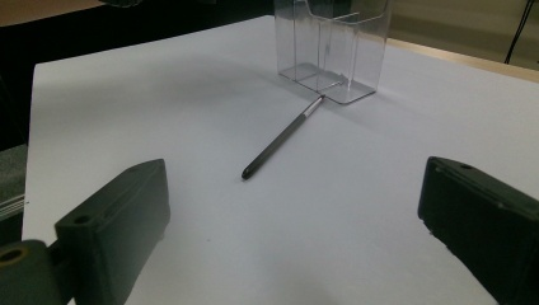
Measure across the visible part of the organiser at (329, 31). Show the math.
True size ≈ 12.9 cm
Edge pixels: (277, 52), (383, 52)
Size in the image = 383 - 277 = 106 px
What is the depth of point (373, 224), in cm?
17.6
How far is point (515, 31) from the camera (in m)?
1.097
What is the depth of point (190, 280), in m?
0.157
